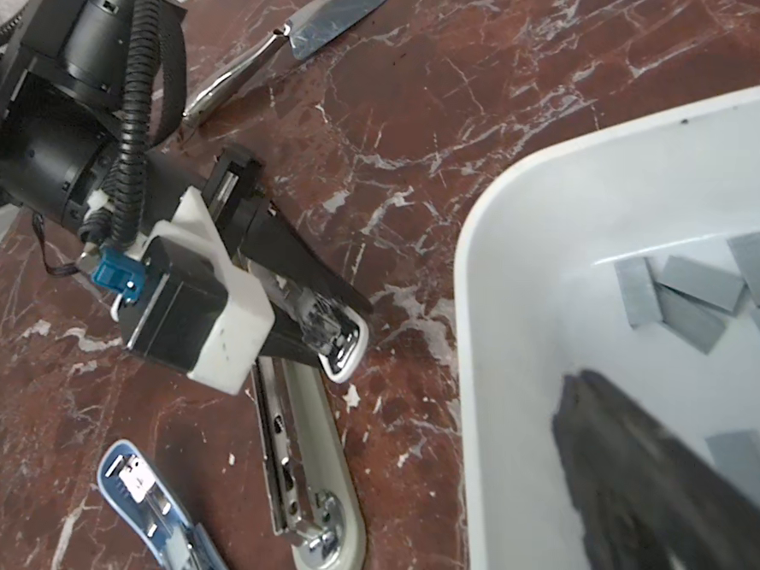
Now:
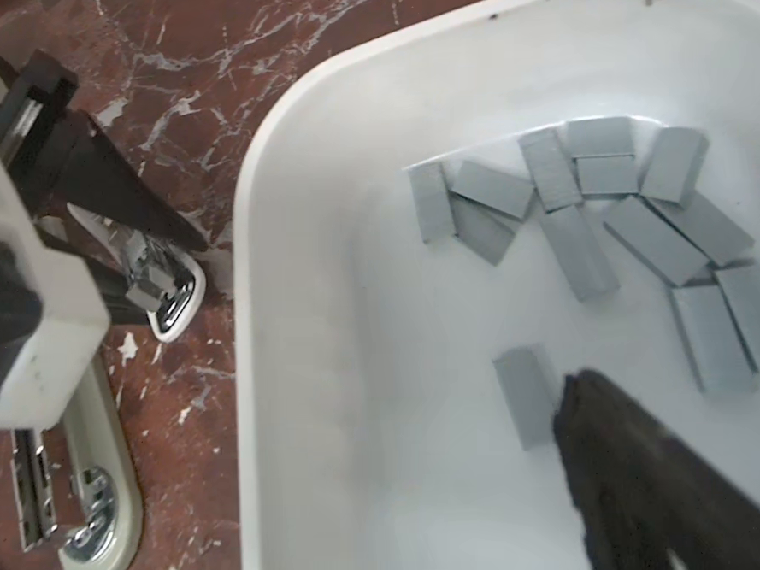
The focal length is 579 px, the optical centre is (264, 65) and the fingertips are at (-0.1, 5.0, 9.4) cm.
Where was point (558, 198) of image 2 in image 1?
out of view
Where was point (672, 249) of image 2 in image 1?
out of view
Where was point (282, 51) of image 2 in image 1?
[488, 156]
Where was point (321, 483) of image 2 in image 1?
[543, 526]
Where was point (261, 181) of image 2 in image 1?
[472, 262]
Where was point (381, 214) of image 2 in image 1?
[588, 299]
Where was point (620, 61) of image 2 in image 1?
out of view
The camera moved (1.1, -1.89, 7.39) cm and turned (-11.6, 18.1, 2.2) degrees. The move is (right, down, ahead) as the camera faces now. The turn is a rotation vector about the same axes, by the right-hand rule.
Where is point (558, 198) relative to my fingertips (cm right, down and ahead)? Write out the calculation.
In image 1: out of view, so can't triangulate
Estimated depth ≈ 20.0 cm
Right of the camera ≈ 10.2 cm
Down from the camera ≈ 4.3 cm
Offset = (right, down, depth) − fingertips = (10.2, 4.3, 20.0) − (-0.1, 5.0, 9.4) = (10.3, -0.7, 10.6) cm
If I closed now, would that point be between the fingertips? no
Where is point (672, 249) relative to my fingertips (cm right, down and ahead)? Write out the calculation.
In image 1: out of view, so can't triangulate
Estimated depth ≈ 17.9 cm
Right of the camera ≈ 12.7 cm
Down from the camera ≈ 5.3 cm
Offset = (right, down, depth) − fingertips = (12.7, 5.3, 17.9) − (-0.1, 5.0, 9.4) = (12.8, 0.3, 8.5) cm
If I closed now, would that point be between the fingertips? no
